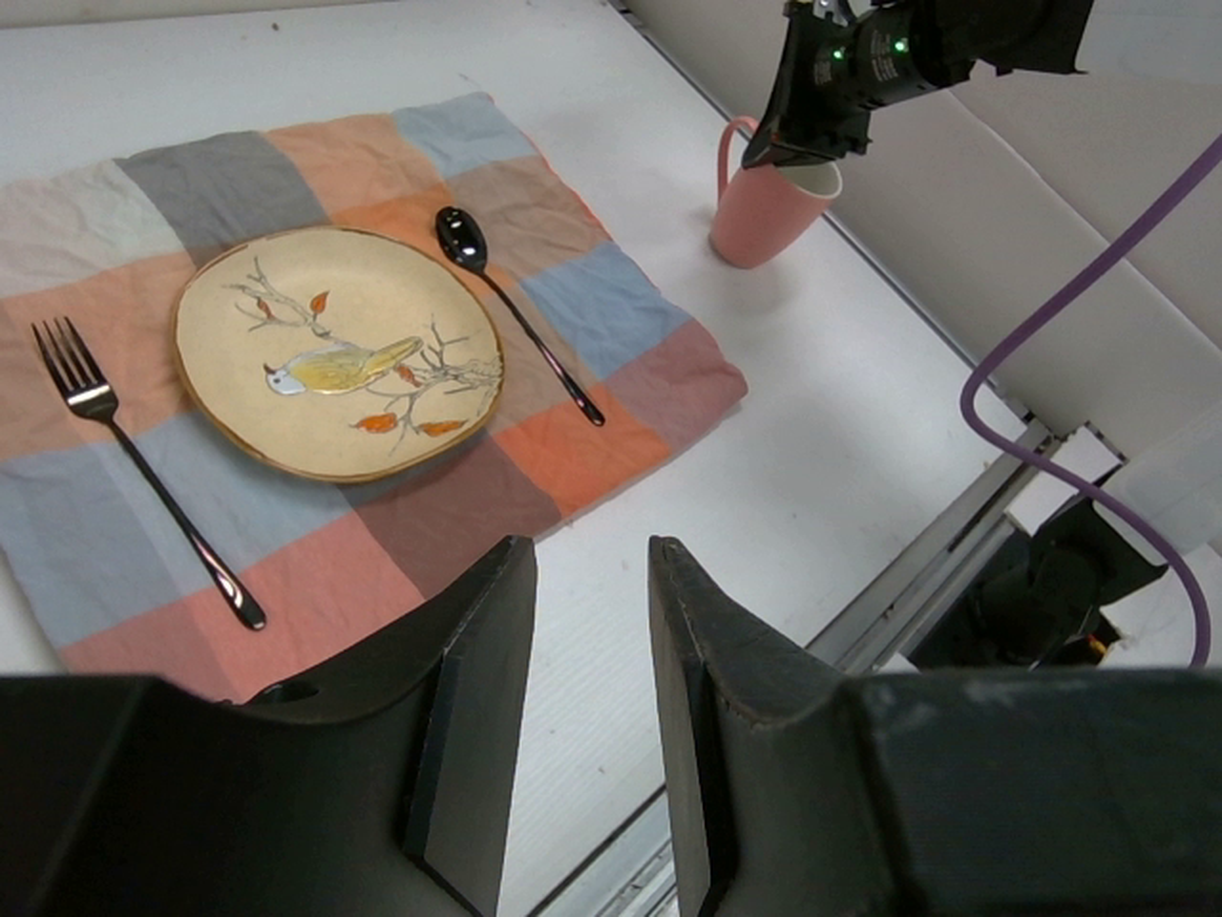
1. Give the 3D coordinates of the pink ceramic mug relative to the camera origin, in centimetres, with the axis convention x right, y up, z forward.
(13.0, 22.2, 62.8)
